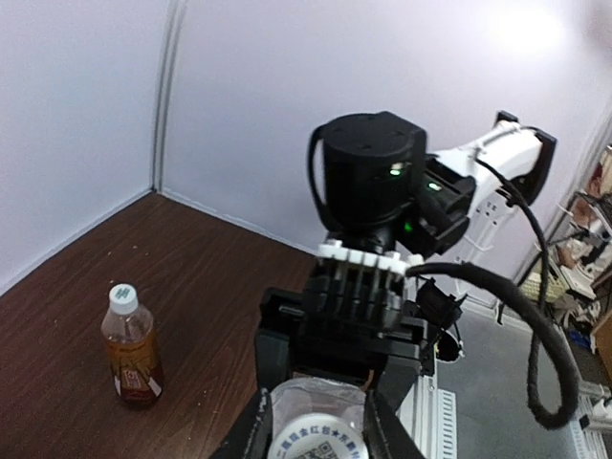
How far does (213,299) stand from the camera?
1.850 feet

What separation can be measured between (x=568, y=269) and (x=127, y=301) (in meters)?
1.46

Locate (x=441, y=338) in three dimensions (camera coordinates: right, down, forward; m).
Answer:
(0.270, 0.213, 0.628)

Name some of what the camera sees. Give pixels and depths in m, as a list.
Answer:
- red-yellow label [132,354]: 0.304 m

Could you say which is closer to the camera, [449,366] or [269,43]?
[449,366]

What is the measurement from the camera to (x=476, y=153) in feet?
0.97

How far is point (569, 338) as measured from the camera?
6.576 ft

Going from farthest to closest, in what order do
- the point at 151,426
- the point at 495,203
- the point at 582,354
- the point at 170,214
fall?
the point at 582,354
the point at 170,214
the point at 495,203
the point at 151,426

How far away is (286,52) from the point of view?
0.61 m

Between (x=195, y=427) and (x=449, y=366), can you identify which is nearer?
(x=195, y=427)

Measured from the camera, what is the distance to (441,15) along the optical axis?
50.2 centimetres

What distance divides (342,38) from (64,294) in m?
0.73

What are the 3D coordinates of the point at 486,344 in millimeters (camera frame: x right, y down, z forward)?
(397, 244, 646)

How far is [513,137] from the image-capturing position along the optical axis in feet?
1.05

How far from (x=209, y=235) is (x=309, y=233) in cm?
24.6

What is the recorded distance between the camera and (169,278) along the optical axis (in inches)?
22.51

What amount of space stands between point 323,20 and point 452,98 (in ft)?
1.03

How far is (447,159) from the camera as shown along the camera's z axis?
0.938ft
